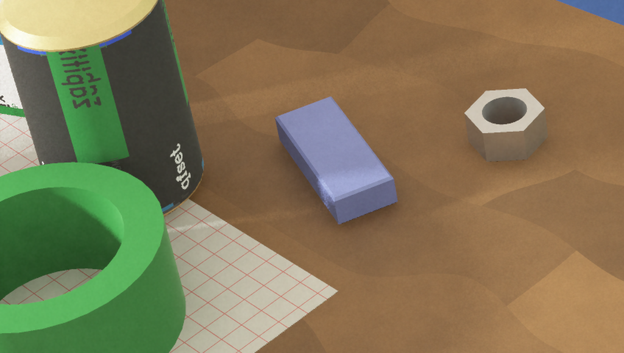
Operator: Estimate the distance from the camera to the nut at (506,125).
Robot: 95.5 cm
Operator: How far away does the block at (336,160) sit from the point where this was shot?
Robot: 95.7 cm
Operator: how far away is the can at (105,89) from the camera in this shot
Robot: 91.4 cm
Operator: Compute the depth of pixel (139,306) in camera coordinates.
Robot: 87.0 cm
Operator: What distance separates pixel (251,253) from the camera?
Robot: 94.0 cm
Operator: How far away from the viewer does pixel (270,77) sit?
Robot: 104.4 cm
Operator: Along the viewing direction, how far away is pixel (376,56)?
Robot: 104.3 cm
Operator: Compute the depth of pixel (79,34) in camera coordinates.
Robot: 89.9 cm
